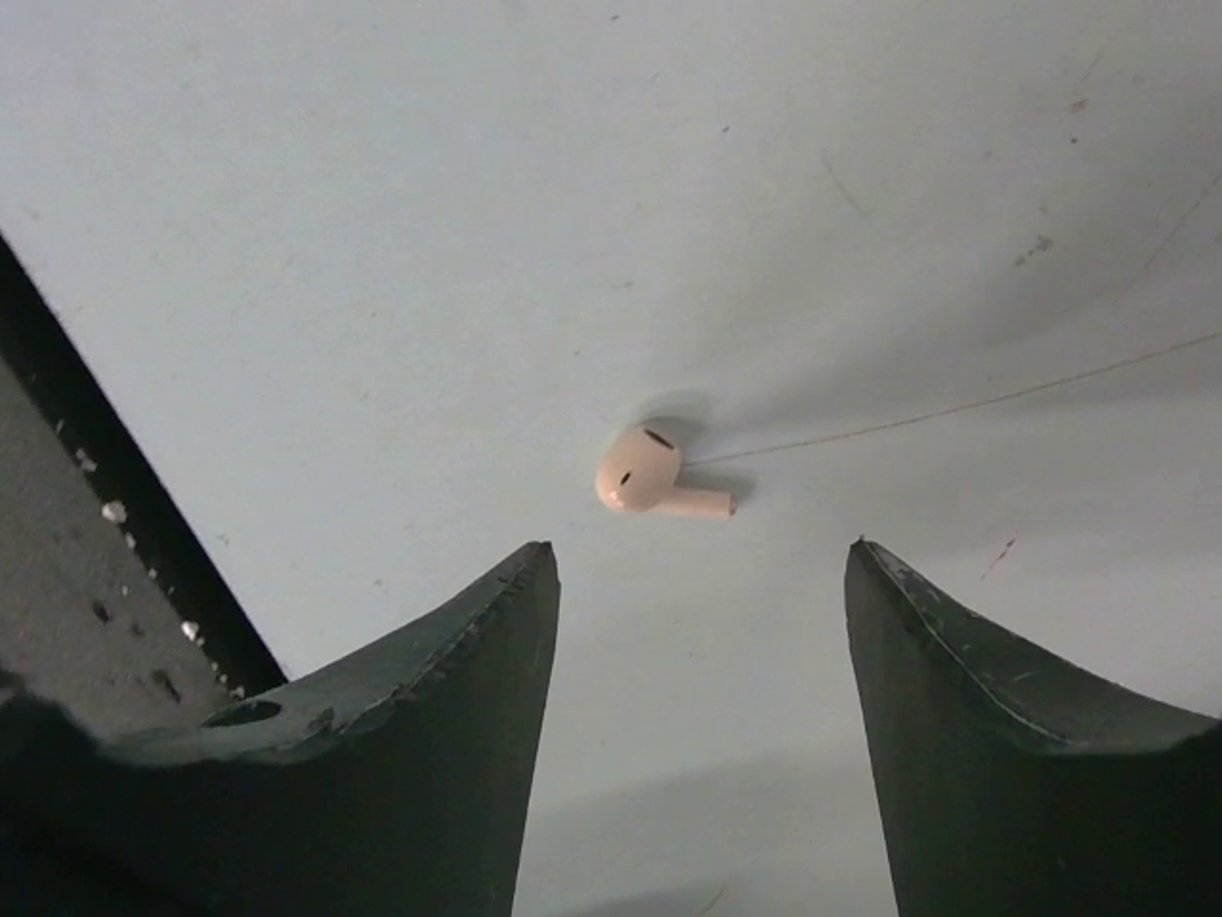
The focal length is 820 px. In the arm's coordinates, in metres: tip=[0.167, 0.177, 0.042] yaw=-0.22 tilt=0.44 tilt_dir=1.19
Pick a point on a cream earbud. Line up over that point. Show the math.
Cream earbud: at (638, 472)
Going straight down, the gripper lands at: (690, 479)
Error right in the image: about -0.011 m
Error up in the image: about 0.004 m
Image right, in the arm's axes = (cos(yaw), sin(yaw)) = (cos(-0.22), sin(-0.22)) = (0.976, -0.218)
Image up, in the arm's axes = (-sin(yaw), cos(yaw)) = (0.218, 0.976)
Move = error right * image right + error up * image up = -0.011 * (0.976, -0.218) + 0.004 * (0.218, 0.976) = (-0.010, 0.006) m
Goal = tip + move = (0.167, 0.177) + (-0.010, 0.006) = (0.157, 0.183) m
Length of the move = sqrt((-0.010)^2 + 0.006^2) = 0.012 m
Lined up to begin with (within 0.02 m)? 0.012 < 0.02, so yes
